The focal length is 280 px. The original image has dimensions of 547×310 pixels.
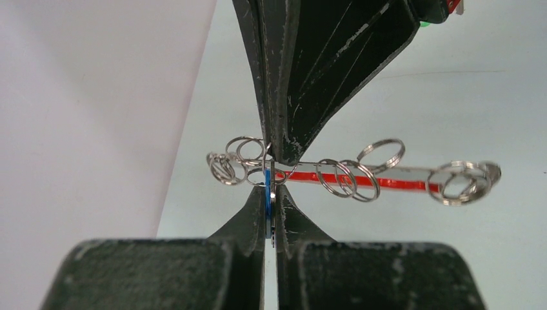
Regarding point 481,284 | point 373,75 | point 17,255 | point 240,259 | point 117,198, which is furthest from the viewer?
point 117,198

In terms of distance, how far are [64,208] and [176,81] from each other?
349mm

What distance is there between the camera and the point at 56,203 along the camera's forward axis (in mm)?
512

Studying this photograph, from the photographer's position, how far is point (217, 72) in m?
0.644

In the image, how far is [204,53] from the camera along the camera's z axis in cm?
69.4

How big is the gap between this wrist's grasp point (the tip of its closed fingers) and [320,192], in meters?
0.280

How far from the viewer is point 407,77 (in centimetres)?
37.4

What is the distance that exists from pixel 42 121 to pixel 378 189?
1.857 feet

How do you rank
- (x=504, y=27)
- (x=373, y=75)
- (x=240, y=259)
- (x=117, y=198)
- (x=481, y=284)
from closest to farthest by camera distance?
1. (x=240, y=259)
2. (x=373, y=75)
3. (x=481, y=284)
4. (x=504, y=27)
5. (x=117, y=198)

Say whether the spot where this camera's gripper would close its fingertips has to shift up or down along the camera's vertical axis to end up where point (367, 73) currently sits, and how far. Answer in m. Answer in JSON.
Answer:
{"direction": "up", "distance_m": 0.055}

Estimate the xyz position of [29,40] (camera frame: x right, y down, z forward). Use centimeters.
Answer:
(-40.9, -19.1, 45.7)

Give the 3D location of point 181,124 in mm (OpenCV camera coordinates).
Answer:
(-232, -75, 684)

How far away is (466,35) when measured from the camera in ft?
1.117

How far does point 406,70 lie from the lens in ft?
1.234

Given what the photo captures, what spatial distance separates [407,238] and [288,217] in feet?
0.972

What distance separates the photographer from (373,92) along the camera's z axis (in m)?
0.400

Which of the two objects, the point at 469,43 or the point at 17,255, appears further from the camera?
the point at 17,255

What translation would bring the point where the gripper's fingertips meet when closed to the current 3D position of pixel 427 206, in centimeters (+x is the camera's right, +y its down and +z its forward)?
(18.2, 4.2, 17.9)

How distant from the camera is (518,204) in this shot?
0.279m

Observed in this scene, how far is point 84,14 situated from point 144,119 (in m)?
0.218

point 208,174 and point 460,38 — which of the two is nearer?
point 460,38

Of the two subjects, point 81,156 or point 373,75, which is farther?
point 81,156

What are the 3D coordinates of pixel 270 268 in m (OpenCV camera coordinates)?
(-0.002, 0.041, 0.102)

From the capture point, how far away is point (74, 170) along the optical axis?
1.731 feet

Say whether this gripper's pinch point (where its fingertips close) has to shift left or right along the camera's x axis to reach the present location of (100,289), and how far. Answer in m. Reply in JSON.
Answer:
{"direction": "left", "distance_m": 0.018}

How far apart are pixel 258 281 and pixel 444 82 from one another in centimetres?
37.9

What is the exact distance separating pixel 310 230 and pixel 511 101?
33.8cm
